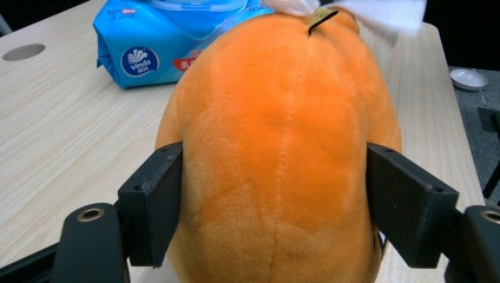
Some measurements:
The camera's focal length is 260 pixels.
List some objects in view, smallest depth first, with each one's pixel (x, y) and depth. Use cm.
1. blue wet wipes package: [140, 41]; 23.4 cm
2. white bowl: [466, 79]; 130.4 cm

